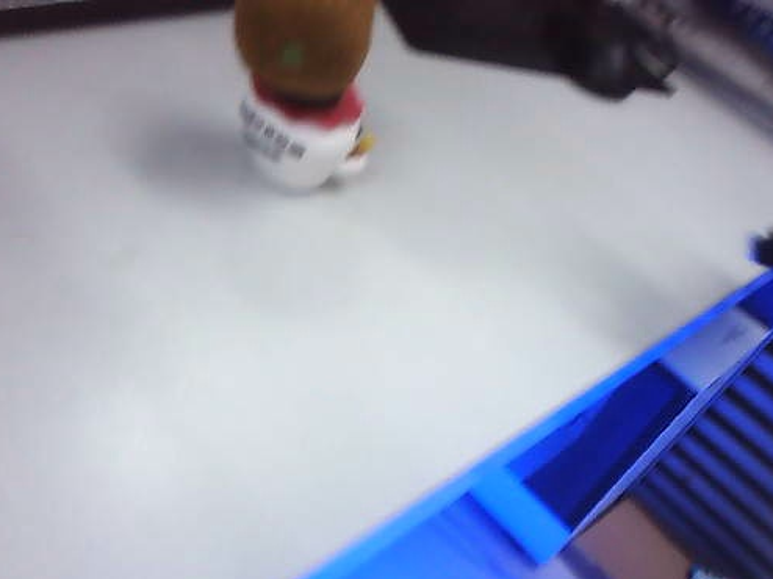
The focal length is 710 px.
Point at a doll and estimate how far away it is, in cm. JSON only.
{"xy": [304, 47], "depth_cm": 27.4}
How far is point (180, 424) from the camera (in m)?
0.234
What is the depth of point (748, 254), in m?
0.449
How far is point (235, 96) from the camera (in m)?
0.380
